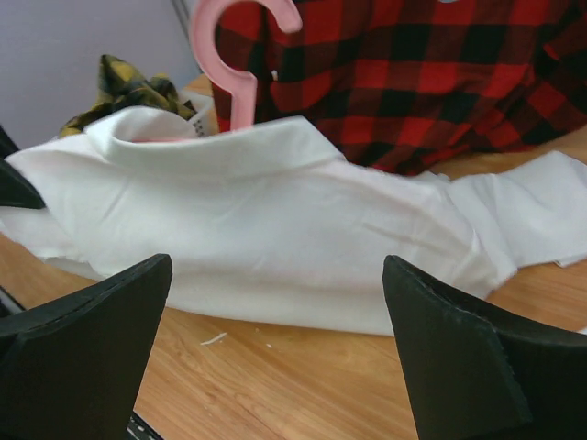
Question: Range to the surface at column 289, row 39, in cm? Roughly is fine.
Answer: 38 cm

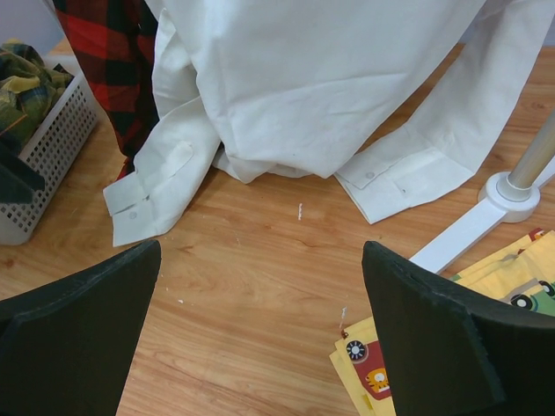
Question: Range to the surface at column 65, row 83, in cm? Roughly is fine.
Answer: 56 cm

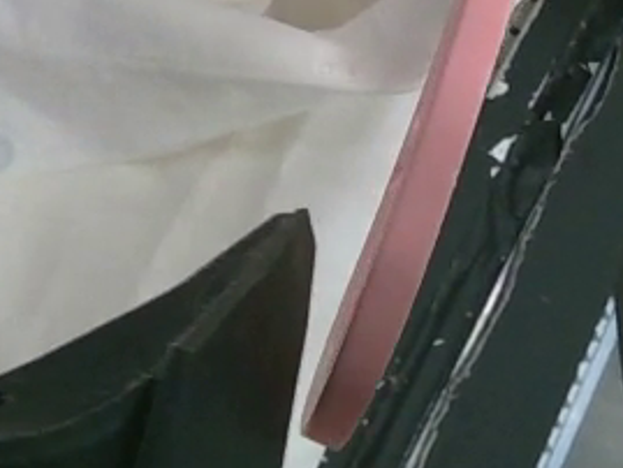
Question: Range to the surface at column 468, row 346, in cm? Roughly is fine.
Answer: 37 cm

